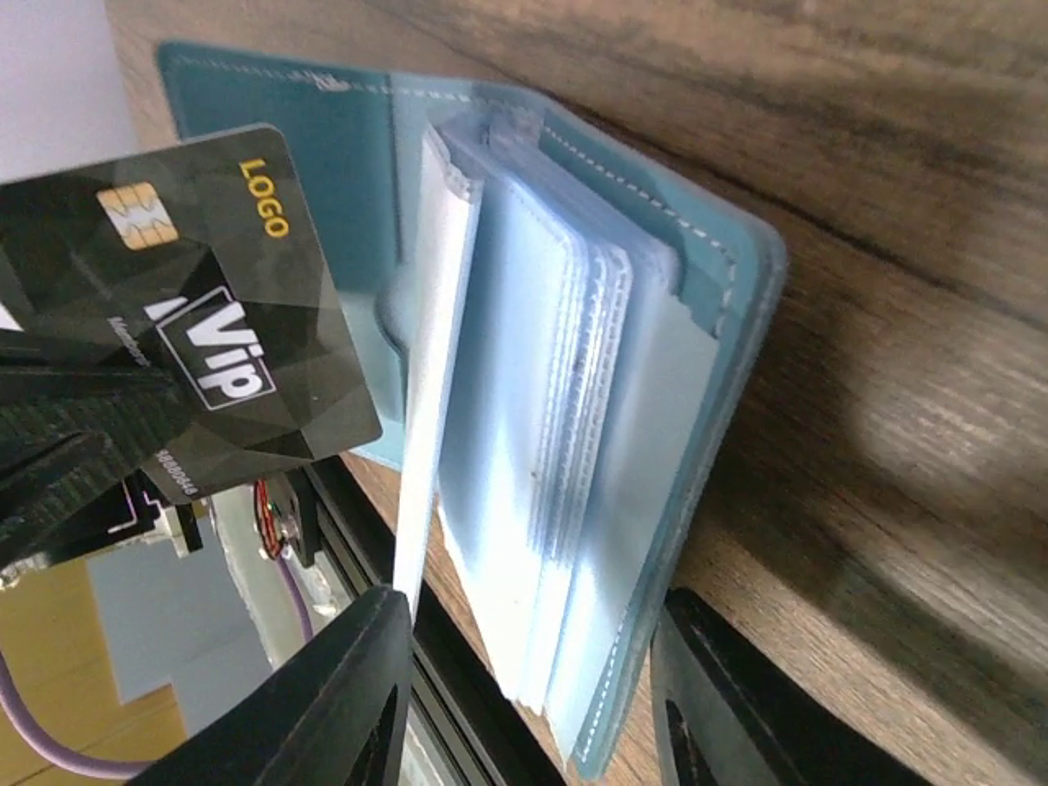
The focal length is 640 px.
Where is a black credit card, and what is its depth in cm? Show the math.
Position in the image: (176, 257)
Opposite edges: (48, 358), (326, 268)
Size in pixels = √((326 - 48)² + (358 - 268)²) = 292 px
Actual size ≈ 5.4 cm
Distance from the camera = focal length × actual size / size in pixels = 640 × 5.4 / 292 = 11.8 cm
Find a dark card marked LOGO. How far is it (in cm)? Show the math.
Position in the image: (208, 336)
Opposite edges: (180, 364), (252, 329)
Size in pixels = √((252 - 180)² + (364 - 329)²) = 80 px
Actual size ≈ 1.6 cm
Distance from the camera = focal length × actual size / size in pixels = 640 × 1.6 / 80 = 12.8 cm
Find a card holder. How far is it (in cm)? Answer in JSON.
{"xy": [354, 123], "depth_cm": 12.9}
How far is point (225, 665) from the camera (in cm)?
343.1
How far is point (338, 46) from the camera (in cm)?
17.0
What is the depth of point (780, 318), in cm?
8.7
